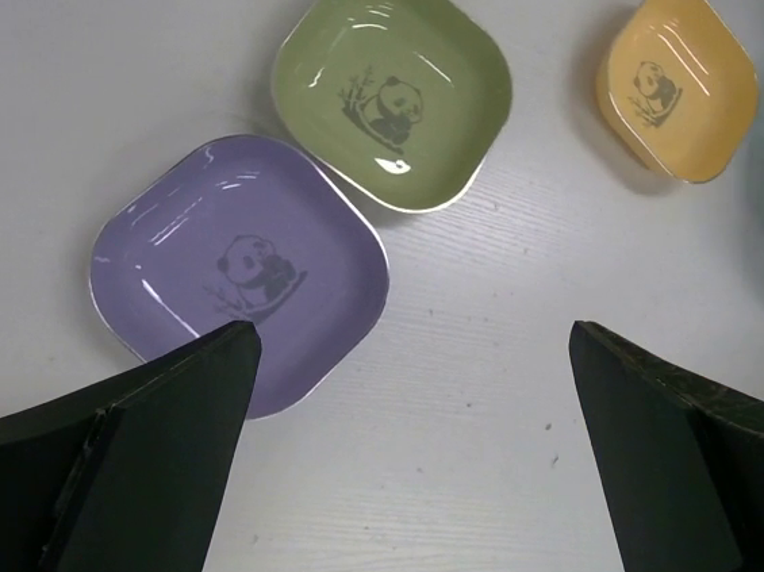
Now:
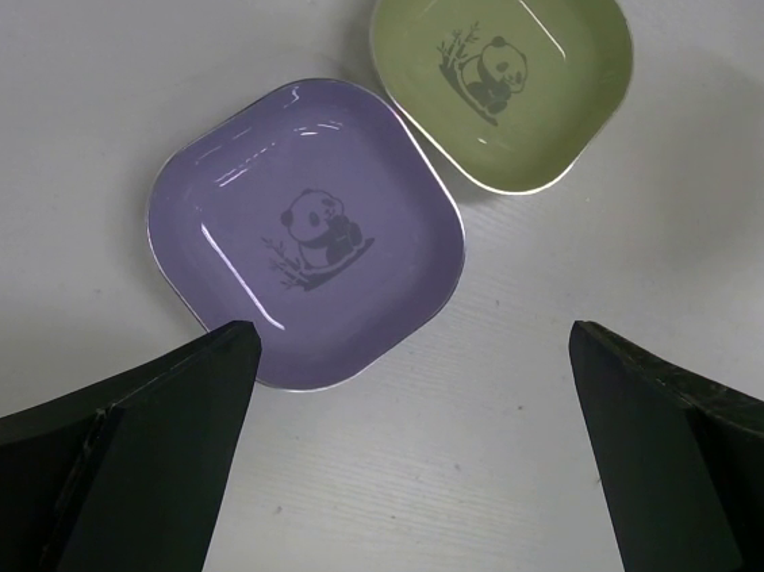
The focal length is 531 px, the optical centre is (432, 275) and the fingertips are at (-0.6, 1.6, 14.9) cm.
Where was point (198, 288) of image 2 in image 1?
[147, 340]
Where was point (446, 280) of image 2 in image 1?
[376, 300]
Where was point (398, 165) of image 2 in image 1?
[316, 202]
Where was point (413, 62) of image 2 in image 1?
[317, 110]
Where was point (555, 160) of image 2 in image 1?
[458, 175]
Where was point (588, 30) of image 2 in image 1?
[469, 60]
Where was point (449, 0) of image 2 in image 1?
[341, 52]
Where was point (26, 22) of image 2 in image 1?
out of view
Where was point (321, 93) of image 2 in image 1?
[234, 149]
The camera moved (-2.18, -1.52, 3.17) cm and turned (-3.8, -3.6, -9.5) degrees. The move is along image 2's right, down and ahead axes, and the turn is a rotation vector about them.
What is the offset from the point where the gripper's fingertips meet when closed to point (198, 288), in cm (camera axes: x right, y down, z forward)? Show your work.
In image 1: (147, 340)
Lens distortion: small
With the camera's turn undone = (147, 340) rotated by (3.8, 3.6, 9.5) degrees = (186, 260)
Shift in y = 260 - 288 = -28 px
Pixels from centre = 260 - 275 = -15 px
Depth = (focal length × move down - pixels from centre × move ahead) / shift = (531 × (-1.52) - (-15) × 3.17) / (-28) = (-807.12 - (-47.55)) / (-28) = -759.57 / (-28) = 27.1 cm
Right of the camera = (x - centre x) × depth / focal length = (198 - 432) × 27.1 / 531 = -11.9 cm
Down from the camera = (y - centre y) × depth / focal length = (288 - 275) × 27.1 / 531 = 0.7 cm
Offset = (right, down, depth) - fingertips = (-11.9, 0.7, 27.1) - (-0.6, 1.6, 14.9) = (-11.3, -0.9, 12.2) cm
Would closing now pinch that exact spot? no
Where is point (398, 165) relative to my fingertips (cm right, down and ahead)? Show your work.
In image 1: (316, 202)
Lens distortion: small
With the camera's turn undone = (316, 202) rotated by (3.8, 3.6, 9.5) degrees = (366, 151)
Shift in x = 366 - 398 = -32 px
Pixels from centre = 366 - 432 = -66 px
Depth = (focal length × move right - pixels from centre × move ahead) / shift = (531 × (-2.18) - (-66) × 3.17) / (-32) = (-1157.58 - (-209.22)) / (-32) = -948.36 / (-32) = 29.6 cm
Right of the camera = (x - centre x) × depth / focal length = (398 - 432) × 29.6 / 531 = -1.9 cm
Down from the camera = (y - centre y) × depth / focal length = (165 - 275) × 29.6 / 531 = -6.1 cm
Offset = (right, down, depth) - fingertips = (-1.9, -6.1, 29.6) - (-0.6, 1.6, 14.9) = (-1.3, -7.7, 14.7) cm
Would closing now pinch that exact spot? no
